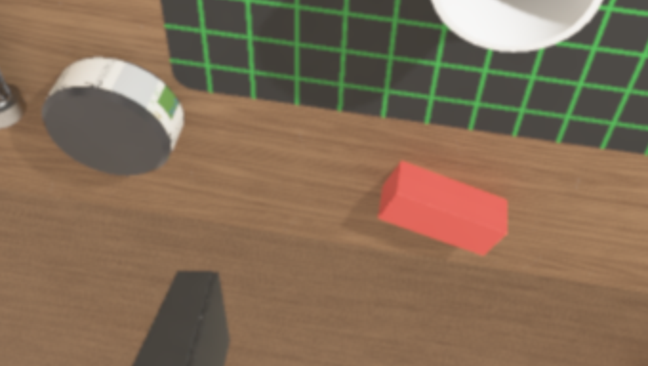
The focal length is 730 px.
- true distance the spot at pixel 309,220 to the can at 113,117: 18 centimetres
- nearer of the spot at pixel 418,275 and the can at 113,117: the can at 113,117
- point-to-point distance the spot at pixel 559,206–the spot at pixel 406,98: 15 centimetres
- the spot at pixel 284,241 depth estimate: 229 centimetres
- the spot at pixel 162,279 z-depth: 261 centimetres
